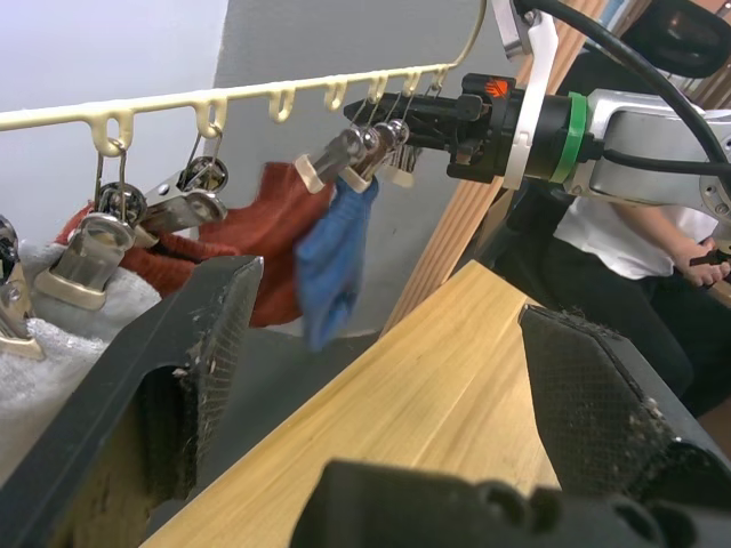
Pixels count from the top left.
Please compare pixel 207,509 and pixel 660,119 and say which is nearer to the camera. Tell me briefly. Closer: pixel 660,119
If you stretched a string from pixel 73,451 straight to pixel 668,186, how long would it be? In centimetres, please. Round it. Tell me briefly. Somewhere around 28 cm.
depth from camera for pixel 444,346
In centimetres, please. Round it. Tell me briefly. I'd say 50 cm.
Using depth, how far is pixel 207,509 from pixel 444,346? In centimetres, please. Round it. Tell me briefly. Straight line: 28 cm.
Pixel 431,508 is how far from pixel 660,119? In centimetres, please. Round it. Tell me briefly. Roughly 25 cm.
